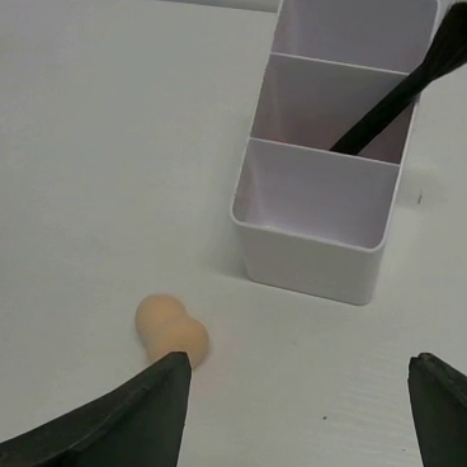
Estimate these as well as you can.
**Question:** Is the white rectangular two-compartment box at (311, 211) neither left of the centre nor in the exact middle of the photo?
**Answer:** Yes

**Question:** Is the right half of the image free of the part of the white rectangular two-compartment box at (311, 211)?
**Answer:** No

